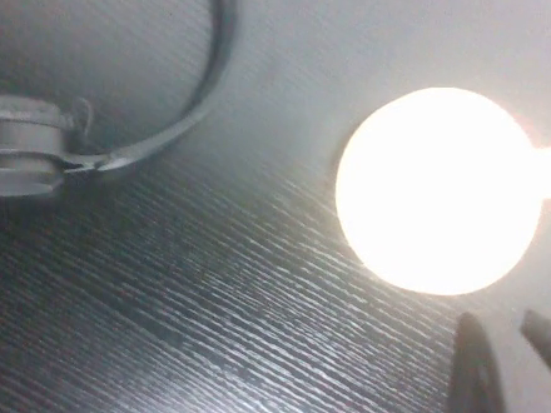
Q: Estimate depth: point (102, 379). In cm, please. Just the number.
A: 39.3
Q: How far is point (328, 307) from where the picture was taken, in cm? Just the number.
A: 43.5
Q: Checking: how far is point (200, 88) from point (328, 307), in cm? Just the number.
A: 14.4
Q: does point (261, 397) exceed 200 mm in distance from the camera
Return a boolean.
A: True
